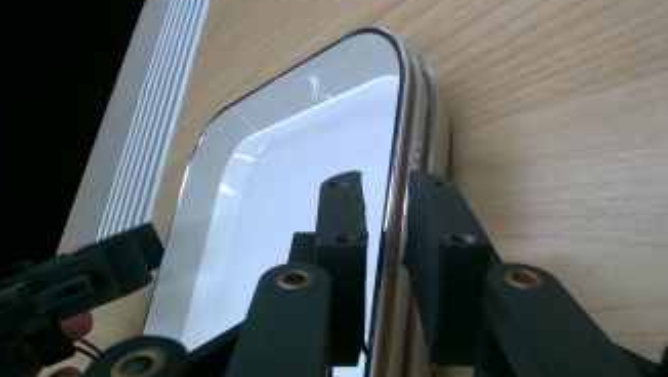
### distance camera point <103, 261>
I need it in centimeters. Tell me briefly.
In camera coordinates, point <103, 261> has a depth of 18.9 cm.

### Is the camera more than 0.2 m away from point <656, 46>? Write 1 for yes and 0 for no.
0

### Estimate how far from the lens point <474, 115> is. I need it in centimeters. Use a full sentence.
From the viewpoint of this photo, point <474, 115> is 14.3 cm away.

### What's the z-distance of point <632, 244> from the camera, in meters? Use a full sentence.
Seen from the camera, point <632, 244> lies at a depth of 0.098 m.

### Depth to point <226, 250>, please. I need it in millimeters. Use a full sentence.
The estimated depth of point <226, 250> from the camera is 224 mm.

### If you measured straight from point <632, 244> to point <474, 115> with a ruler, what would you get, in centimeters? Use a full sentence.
The vector from point <632, 244> to point <474, 115> has a length of 6.2 cm.

